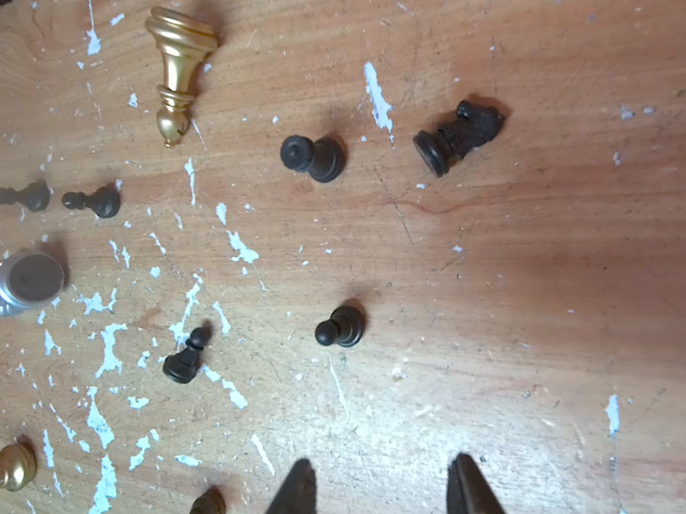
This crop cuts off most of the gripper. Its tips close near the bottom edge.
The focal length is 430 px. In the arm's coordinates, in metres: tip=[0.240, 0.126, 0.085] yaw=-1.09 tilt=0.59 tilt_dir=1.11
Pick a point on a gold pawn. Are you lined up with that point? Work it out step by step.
Gold pawn: pixel (14, 470)
Where the gripper would land: (457, 380)
Error right in the picture ~ -0.257 m
Error up in the picture ~ -0.077 m
Picture right, in the arm's axes = (cos(yaw), sin(yaw)) = (cos(-1.09), sin(-1.09)) = (0.462, -0.887)
Picture up, in the arm's axes = (-sin(yaw), cos(yaw)) = (0.887, 0.462)
Move = error right * picture right + error up * picture up = -0.257 * (0.462, -0.887) + (-0.077) * (0.887, 0.462) = (-0.187, 0.192) m
Goal = tip + move = (0.240, 0.126) + (-0.187, 0.192) = (0.053, 0.318) m
Distance to move = sqrt((-0.187)**2 + 0.192**2) = 0.268 m
Lined up (within 0.02 m)? 0.268 >= 0.02, so no
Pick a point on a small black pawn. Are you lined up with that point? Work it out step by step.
Small black pawn: pixel (316, 157)
Where the gripper would land: (457, 380)
Error right in the picture ~ -0.052 m
Error up in the picture ~ 0.080 m
Picture right, in the arm's axes = (cos(yaw), sin(yaw)) = (cos(-1.09), sin(-1.09)) = (0.462, -0.887)
Picture up, in the arm's axes = (-sin(yaw), cos(yaw)) = (0.887, 0.462)
Move = error right * picture right + error up * picture up = -0.052 * (0.462, -0.887) + 0.080 * (0.887, 0.462) = (0.047, 0.083) m
Goal = tip + move = (0.240, 0.126) + (0.047, 0.083) = (0.287, 0.209) m
Distance to move = sqrt(0.047**2 + 0.083**2) = 0.095 m
Lined up (within 0.02 m)? 0.095 >= 0.02, so no
